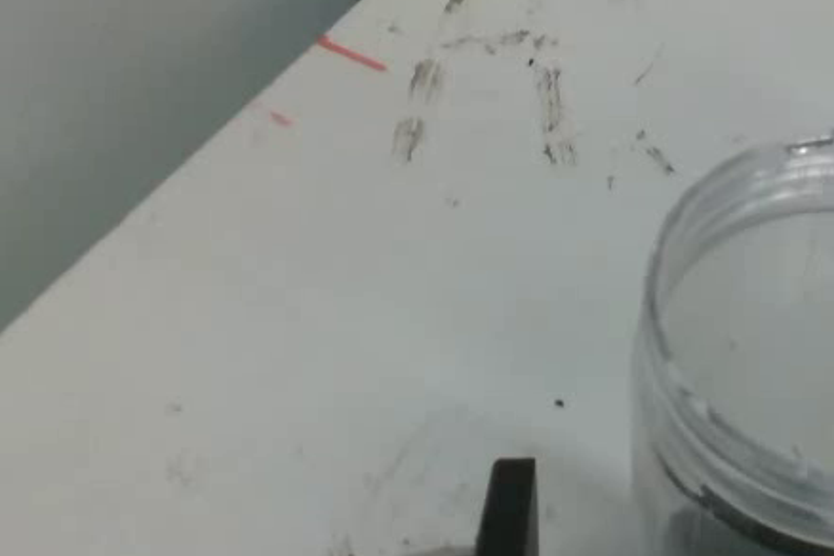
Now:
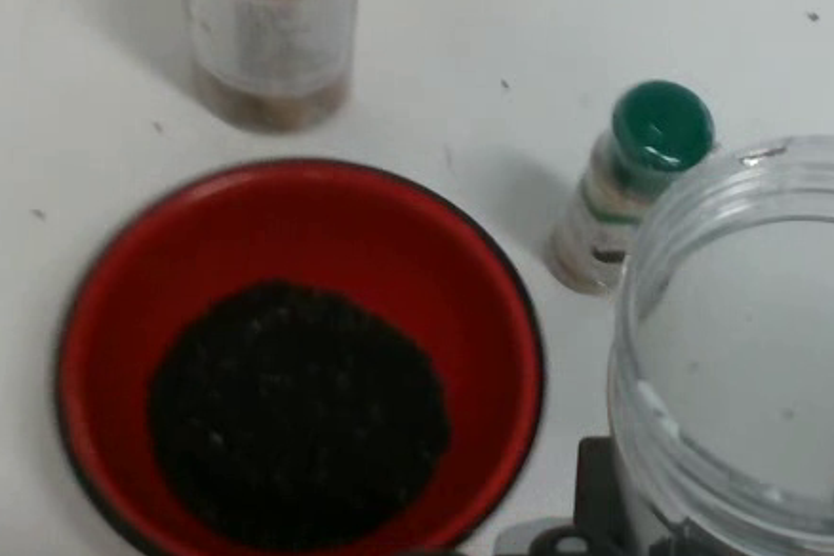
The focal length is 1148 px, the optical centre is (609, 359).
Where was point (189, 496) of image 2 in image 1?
out of view
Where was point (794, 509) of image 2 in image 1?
moved
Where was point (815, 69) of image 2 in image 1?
out of view
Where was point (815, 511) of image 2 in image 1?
moved
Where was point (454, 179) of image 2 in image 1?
out of view
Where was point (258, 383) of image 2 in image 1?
out of view
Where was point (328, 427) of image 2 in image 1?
out of view
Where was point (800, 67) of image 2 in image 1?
out of view
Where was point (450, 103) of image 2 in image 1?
out of view
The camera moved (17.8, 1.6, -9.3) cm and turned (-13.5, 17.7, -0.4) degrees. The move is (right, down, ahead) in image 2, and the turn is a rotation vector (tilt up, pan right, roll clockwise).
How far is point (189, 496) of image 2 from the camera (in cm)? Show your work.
Match in image 1: out of view, so can't triangulate
Depth: about 38.8 cm
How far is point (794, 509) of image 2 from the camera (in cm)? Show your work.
Match in image 1: it moved, so can't triangulate
Depth: about 14.4 cm
